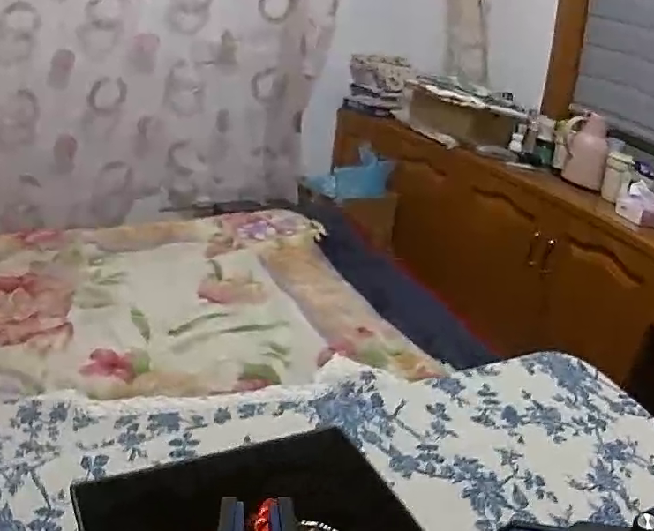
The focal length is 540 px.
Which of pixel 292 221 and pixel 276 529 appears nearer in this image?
pixel 276 529

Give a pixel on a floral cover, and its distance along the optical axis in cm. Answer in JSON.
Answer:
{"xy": [82, 310], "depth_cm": 93.9}

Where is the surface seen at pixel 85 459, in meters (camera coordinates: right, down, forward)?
(-0.135, 0.105, 0.268)

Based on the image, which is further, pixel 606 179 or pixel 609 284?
pixel 606 179

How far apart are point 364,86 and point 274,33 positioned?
17.72 inches

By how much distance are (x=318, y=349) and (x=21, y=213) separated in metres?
1.428

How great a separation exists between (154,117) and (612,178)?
157.0 centimetres

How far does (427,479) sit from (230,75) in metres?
1.932

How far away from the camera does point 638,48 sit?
1569mm

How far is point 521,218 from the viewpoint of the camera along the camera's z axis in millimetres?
1544

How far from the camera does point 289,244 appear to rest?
4.317 feet

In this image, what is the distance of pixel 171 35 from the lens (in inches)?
71.52

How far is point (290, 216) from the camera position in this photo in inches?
58.94

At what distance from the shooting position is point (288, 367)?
86.3cm

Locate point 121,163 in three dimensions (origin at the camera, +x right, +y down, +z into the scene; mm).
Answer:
(-750, -406, 1916)

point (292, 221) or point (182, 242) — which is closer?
point (182, 242)

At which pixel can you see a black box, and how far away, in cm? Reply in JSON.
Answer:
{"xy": [382, 486], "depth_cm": 21.9}

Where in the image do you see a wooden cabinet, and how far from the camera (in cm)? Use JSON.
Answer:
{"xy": [567, 239], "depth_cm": 141.2}

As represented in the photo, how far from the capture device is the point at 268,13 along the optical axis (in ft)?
6.347

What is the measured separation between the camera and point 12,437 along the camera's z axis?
0.523m
